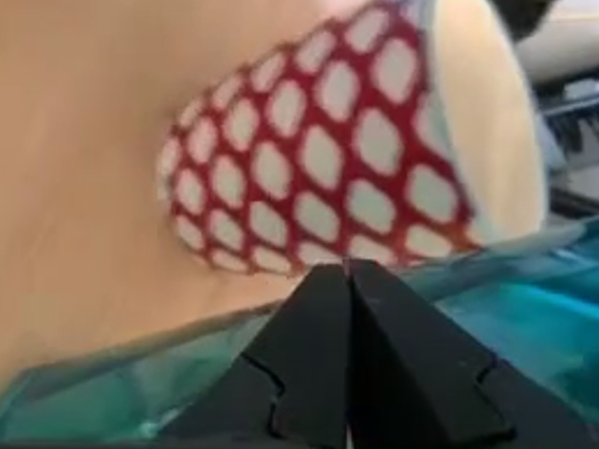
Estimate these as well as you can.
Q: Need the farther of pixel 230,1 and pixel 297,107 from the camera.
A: pixel 230,1
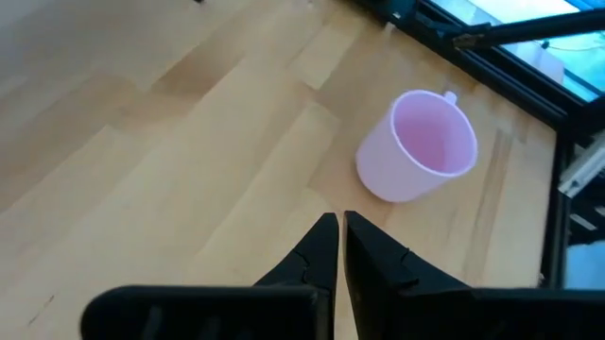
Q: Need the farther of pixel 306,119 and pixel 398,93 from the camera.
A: pixel 398,93
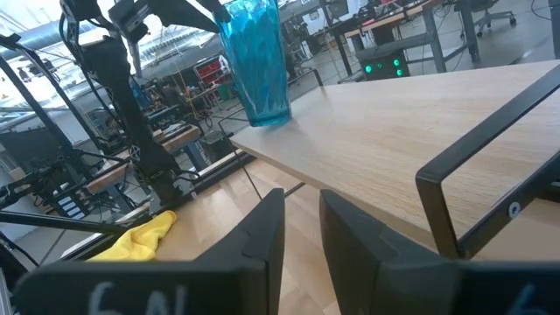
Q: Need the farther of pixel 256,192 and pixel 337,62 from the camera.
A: pixel 337,62
